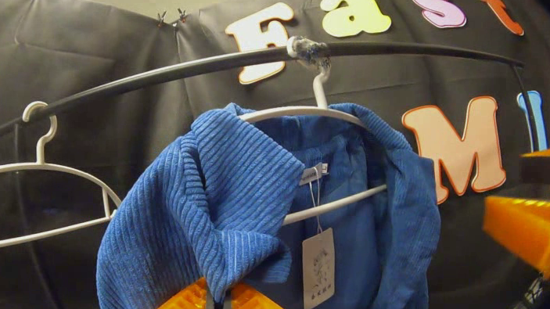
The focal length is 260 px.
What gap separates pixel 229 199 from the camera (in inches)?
5.36

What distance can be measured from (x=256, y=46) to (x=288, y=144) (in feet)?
2.380

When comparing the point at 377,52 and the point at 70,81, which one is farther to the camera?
the point at 70,81

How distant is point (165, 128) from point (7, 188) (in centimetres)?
56.3

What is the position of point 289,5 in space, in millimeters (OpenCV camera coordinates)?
(86, -615, 774)

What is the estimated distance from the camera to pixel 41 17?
1.306ft

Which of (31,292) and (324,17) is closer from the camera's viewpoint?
(31,292)

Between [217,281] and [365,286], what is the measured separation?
23.4 cm

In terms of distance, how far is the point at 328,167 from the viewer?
246mm

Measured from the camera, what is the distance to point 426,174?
22.7 centimetres

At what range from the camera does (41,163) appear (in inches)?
7.87

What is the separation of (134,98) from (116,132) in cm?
16.5

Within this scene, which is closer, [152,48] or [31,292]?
[31,292]

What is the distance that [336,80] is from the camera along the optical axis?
0.693 metres

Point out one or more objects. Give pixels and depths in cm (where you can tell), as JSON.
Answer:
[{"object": "black rail", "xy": [187, 70], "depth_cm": 22.0}, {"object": "paper tag", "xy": [318, 267], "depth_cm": 20.3}, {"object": "white hanger", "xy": [318, 110]}]

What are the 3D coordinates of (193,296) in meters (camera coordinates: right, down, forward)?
(-0.037, 0.082, 0.102)

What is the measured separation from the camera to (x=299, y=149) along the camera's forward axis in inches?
8.92

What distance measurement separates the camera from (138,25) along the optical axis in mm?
792
